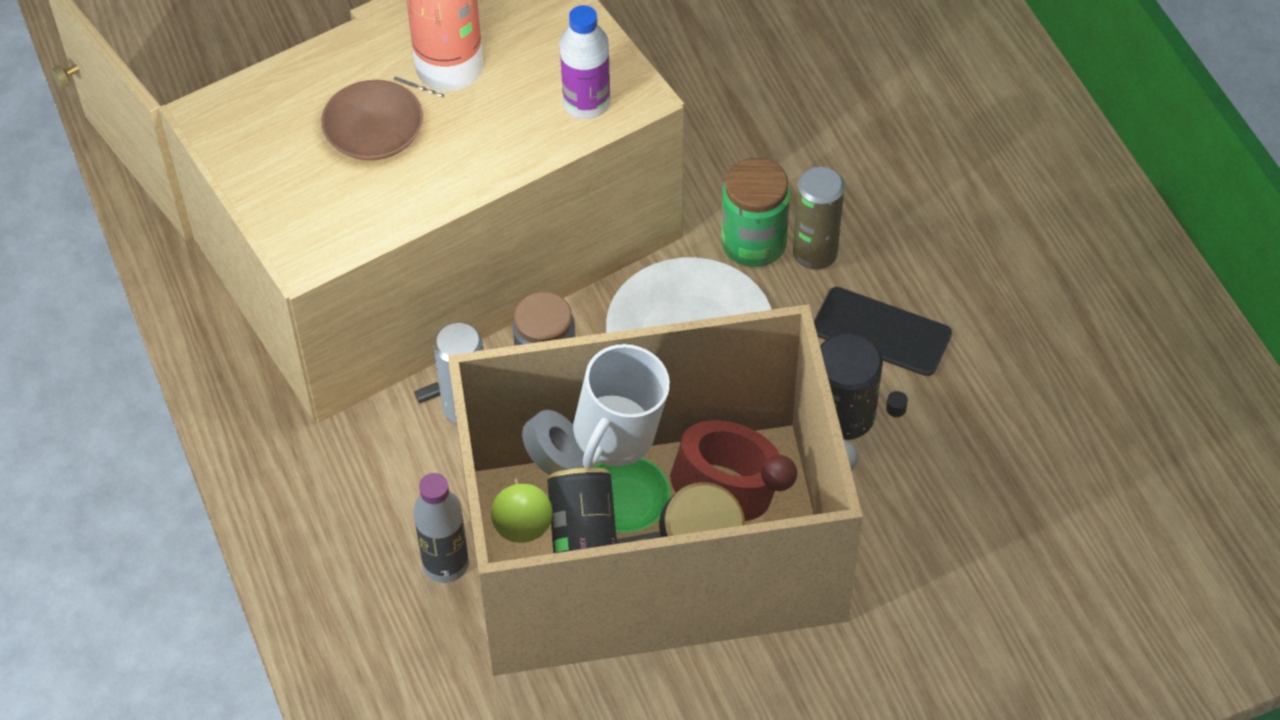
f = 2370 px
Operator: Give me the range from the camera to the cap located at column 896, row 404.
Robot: approximately 2.64 meters
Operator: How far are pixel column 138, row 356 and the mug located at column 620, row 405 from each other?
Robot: approximately 1.43 meters
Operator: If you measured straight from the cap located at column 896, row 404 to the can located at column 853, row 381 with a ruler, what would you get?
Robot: approximately 0.11 meters
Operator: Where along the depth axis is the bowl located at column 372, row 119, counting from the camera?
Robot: approximately 2.59 meters
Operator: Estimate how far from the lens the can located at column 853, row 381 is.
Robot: approximately 2.55 meters
